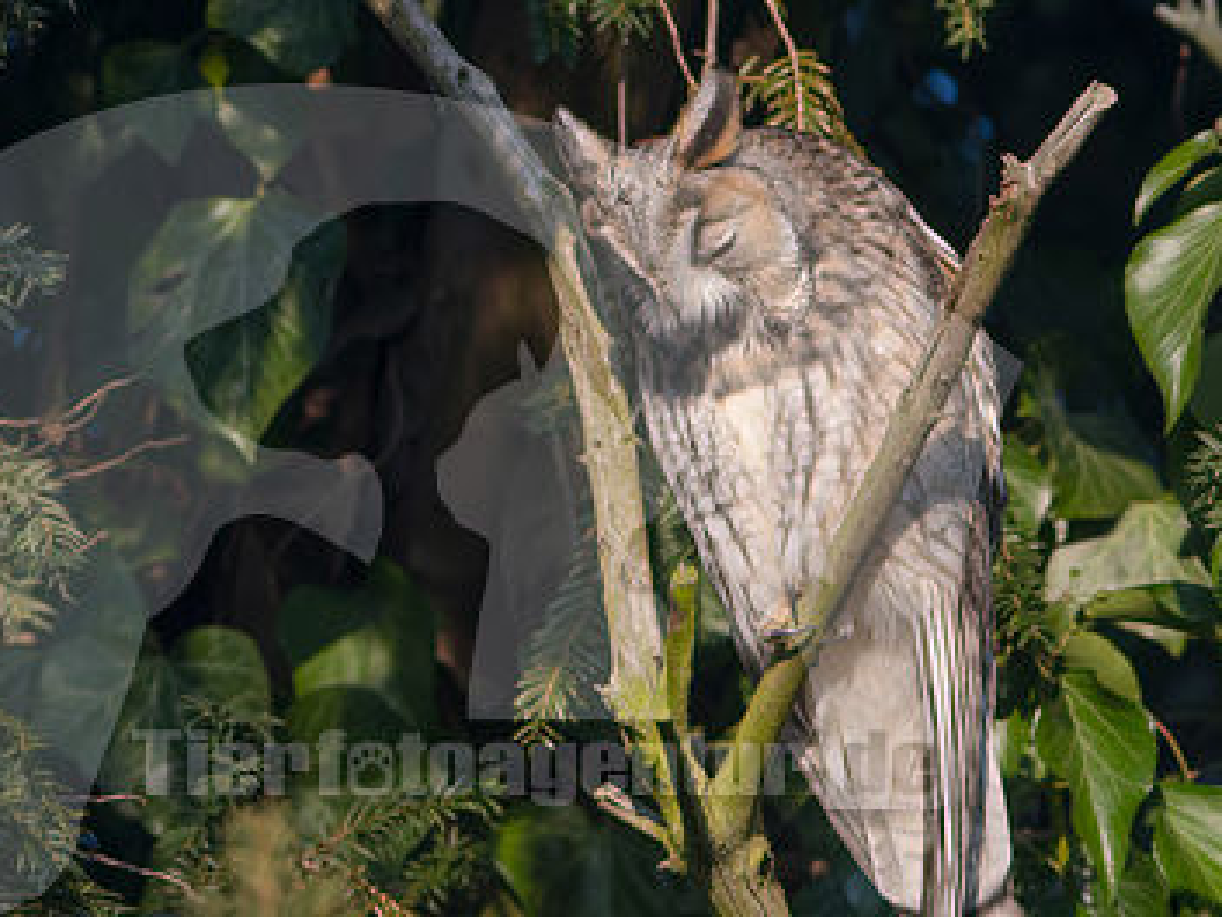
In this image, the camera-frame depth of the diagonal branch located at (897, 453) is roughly 1053mm.
